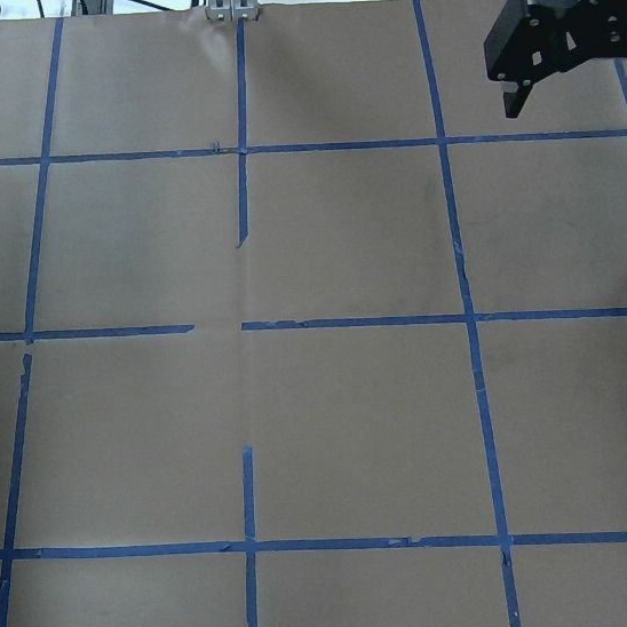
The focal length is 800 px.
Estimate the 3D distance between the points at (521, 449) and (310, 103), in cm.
49.1
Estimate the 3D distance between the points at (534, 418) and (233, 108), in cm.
51.8
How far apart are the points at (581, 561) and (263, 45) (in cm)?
72.1
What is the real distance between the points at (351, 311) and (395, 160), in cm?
20.7
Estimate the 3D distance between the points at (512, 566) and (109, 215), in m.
0.58
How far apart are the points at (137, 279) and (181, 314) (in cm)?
6.7
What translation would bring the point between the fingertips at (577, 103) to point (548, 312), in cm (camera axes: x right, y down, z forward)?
10.6, 13.5, 31.4
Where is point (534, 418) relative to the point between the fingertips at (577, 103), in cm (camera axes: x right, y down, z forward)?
7.5, 24.5, 27.2
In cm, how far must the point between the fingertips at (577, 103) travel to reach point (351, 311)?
37.5
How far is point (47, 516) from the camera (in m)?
0.81
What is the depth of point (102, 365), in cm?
87.2
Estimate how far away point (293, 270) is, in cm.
90.7
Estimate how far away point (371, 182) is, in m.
0.95
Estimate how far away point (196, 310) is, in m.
0.90
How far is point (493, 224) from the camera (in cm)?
91.7
